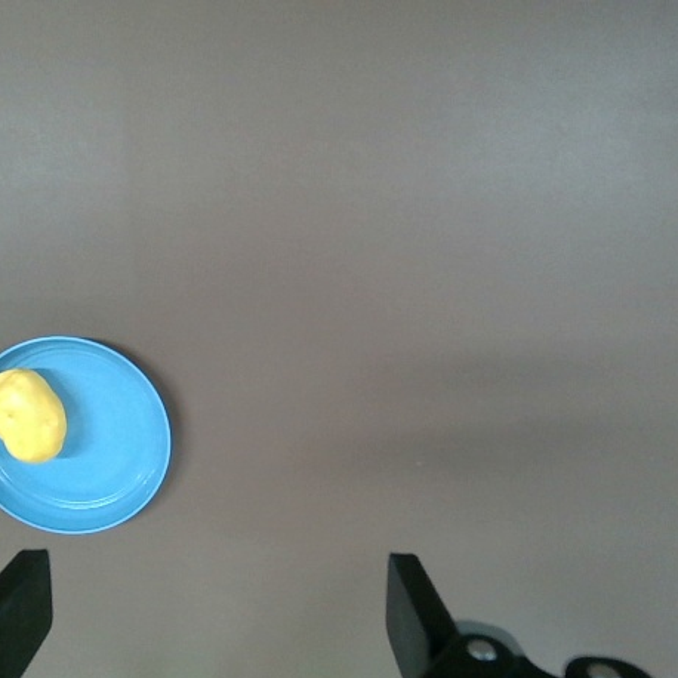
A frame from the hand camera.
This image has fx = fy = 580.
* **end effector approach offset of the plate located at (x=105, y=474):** 399 millimetres
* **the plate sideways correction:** 142 millimetres left
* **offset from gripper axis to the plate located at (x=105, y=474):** 142 millimetres left and 103 millimetres down
